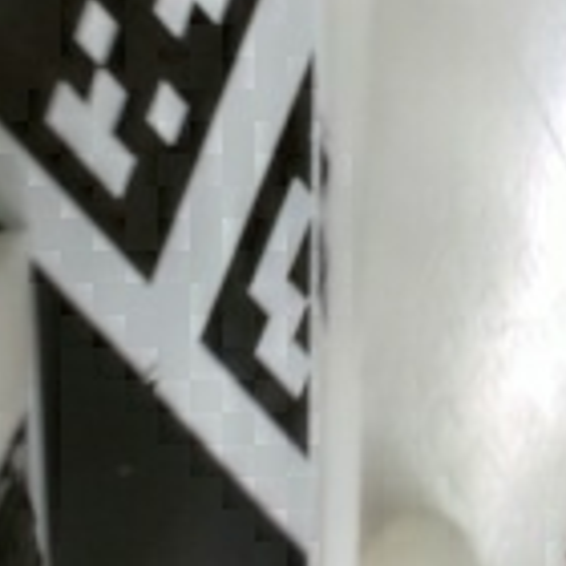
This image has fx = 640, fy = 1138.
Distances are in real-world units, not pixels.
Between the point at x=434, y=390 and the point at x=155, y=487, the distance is 0.068m.
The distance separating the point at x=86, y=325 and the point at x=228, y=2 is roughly 0.053m.
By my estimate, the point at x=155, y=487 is 0.154m from the camera.
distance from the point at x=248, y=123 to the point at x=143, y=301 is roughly 0.034m
